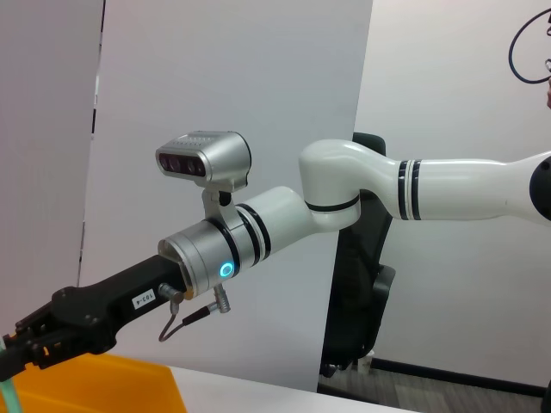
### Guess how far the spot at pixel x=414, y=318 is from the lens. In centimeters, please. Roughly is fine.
278 centimeters.

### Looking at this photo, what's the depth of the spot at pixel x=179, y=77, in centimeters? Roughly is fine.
81 centimeters.

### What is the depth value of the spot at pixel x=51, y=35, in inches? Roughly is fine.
27 inches.

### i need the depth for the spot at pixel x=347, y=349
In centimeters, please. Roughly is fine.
190 centimeters.

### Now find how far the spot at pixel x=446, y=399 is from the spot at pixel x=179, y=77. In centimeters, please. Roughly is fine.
244 centimeters.

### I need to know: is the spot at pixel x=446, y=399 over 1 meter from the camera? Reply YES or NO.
YES.

